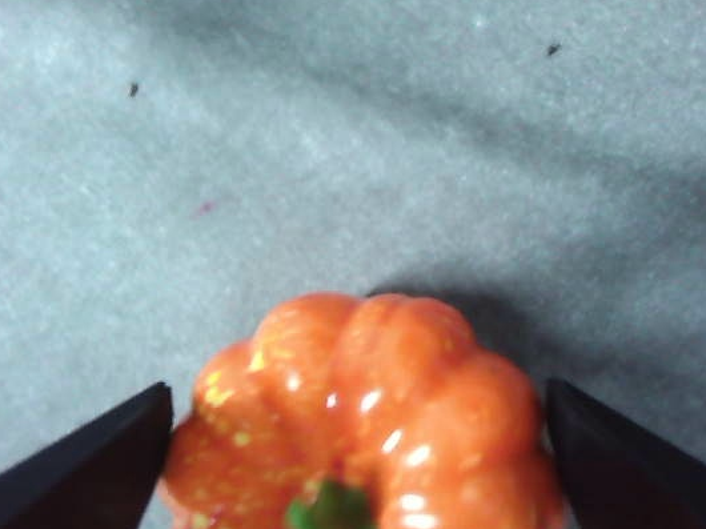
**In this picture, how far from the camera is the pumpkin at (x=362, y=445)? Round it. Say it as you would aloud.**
ten centimetres

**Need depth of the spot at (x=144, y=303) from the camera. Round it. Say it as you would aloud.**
sixteen centimetres

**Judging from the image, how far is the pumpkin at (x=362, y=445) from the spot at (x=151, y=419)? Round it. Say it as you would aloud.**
four centimetres

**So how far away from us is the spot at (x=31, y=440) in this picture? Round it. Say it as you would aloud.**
seventeen centimetres

